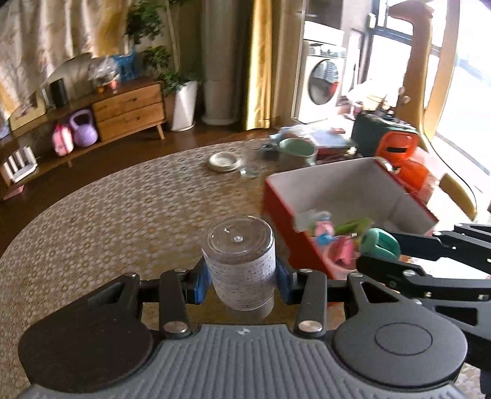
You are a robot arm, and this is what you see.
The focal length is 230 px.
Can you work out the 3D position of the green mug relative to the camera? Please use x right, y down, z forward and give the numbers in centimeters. (12.7, -14.1, 55.1)
